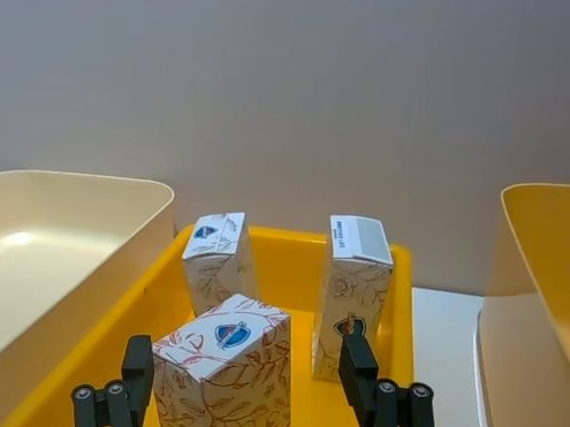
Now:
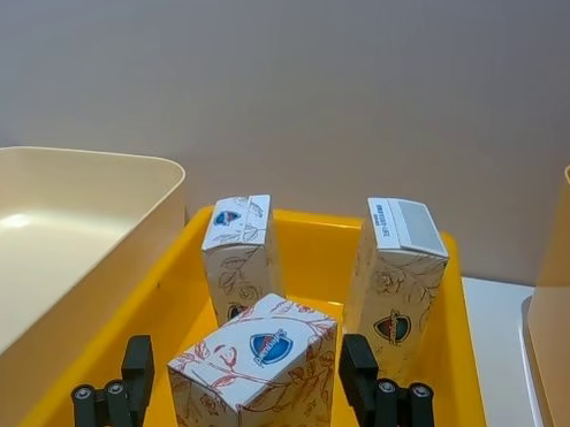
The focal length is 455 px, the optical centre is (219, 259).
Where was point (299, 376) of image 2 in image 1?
[256, 360]
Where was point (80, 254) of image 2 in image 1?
[77, 269]
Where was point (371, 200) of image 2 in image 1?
[333, 217]
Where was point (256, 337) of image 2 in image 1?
[220, 327]
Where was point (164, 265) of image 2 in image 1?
[151, 274]
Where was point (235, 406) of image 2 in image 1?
[199, 379]
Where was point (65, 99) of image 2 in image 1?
[66, 127]
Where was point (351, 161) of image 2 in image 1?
[323, 184]
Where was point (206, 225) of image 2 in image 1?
[188, 238]
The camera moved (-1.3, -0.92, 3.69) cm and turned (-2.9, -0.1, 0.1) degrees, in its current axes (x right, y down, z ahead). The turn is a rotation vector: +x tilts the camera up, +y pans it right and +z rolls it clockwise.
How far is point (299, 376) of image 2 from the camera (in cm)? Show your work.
In image 1: (256, 360)
Lens distortion: small
Corrected for the turn = (256, 360) rotated by (2.9, 0.1, -0.1) degrees = (257, 336)
Parallax in x = 257 - 299 = -42 px
Pixels from centre = 257 - 219 = 38 px
Depth = (focal length * move right - pixels from centre * move ahead) / parallax = (455 * (-1.3) - 38 * 3.69) / (-42) = (-591.5 - 140.22) / (-42) = -731.72 / (-42) = 17.4 cm
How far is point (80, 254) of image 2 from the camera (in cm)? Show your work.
In image 1: (77, 269)
Lens distortion: small
Corrected for the turn = (77, 269) rotated by (2.9, 0.1, -0.1) degrees = (78, 246)
Parallax in y = 246 - 254 = -8 px, too small to triangulate
Estimated depth: about 43.3 cm
